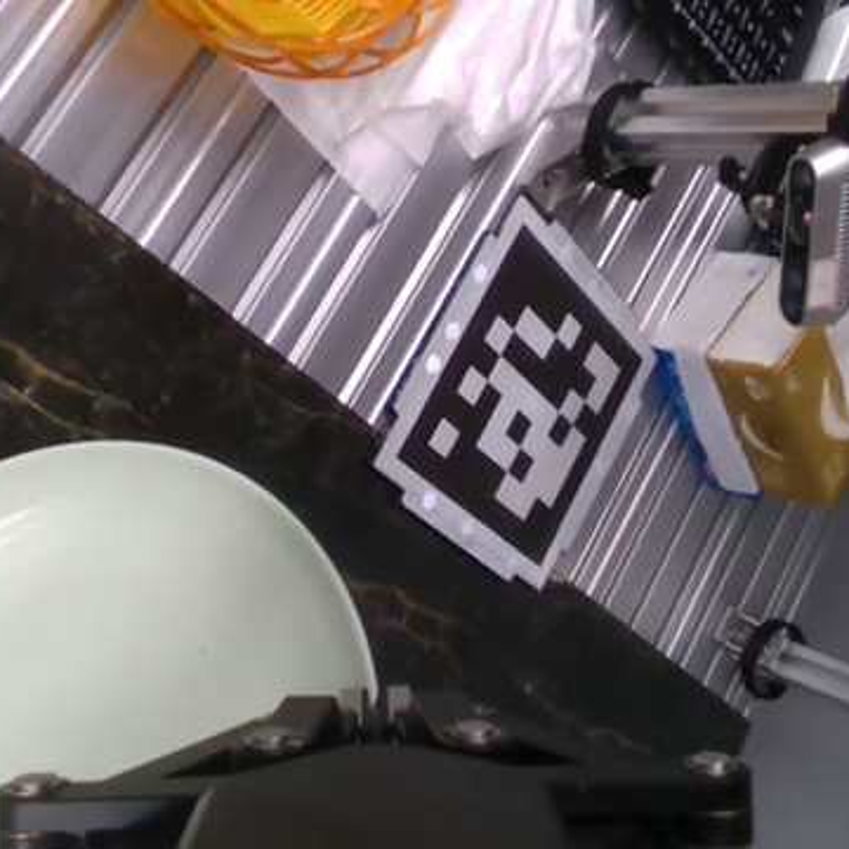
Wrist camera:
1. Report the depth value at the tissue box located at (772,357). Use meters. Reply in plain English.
The z-distance from the camera to the tissue box located at (772,357) is 0.640 m.
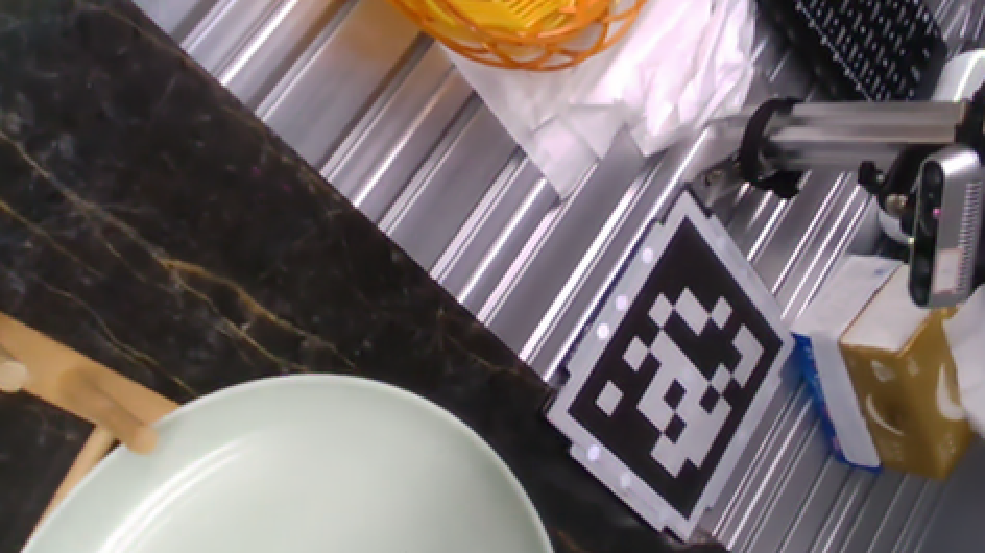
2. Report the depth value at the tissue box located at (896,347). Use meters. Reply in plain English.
The z-distance from the camera to the tissue box located at (896,347) is 0.646 m.
